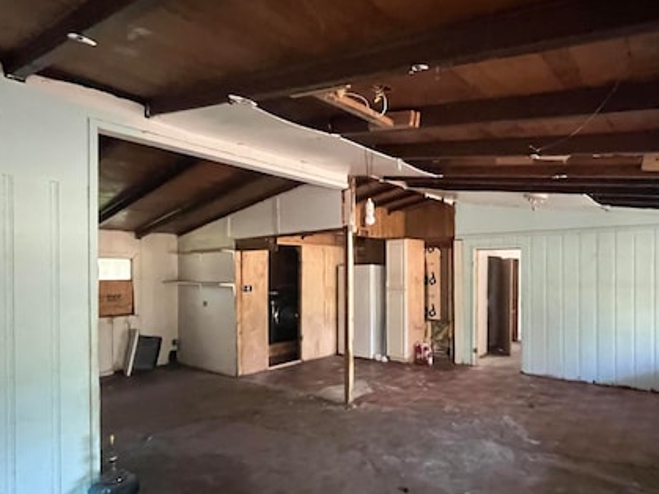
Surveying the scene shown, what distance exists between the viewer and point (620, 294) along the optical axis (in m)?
5.56

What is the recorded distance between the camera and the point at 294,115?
120 inches

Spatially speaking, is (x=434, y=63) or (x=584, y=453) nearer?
(x=434, y=63)

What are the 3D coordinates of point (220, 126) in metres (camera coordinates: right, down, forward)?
(-0.74, -0.83, 3.33)

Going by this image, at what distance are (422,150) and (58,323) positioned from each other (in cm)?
263

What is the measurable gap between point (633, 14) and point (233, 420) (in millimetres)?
4655

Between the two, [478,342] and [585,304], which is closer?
[585,304]

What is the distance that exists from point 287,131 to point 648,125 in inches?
87.6

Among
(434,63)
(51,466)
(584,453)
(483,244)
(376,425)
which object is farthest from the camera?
(483,244)

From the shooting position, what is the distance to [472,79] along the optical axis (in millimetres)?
2178

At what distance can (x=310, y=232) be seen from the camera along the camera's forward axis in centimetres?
600

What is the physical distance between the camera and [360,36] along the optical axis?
1.86 m

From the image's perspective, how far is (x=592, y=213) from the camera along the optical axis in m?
5.84

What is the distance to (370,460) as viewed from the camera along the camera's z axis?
3594mm

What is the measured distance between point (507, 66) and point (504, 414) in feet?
12.6

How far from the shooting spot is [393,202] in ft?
24.6

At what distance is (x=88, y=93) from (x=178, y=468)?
2.76 metres

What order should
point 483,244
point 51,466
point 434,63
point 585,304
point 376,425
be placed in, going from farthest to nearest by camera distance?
1. point 483,244
2. point 585,304
3. point 376,425
4. point 51,466
5. point 434,63

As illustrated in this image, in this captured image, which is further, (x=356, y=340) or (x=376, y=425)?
(x=356, y=340)

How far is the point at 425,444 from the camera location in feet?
12.7

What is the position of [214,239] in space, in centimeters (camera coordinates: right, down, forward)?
(-175, -9, 731)

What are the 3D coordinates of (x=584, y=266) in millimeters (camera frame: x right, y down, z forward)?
(3445, 270, 5902)

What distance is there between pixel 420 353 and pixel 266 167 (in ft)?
14.5
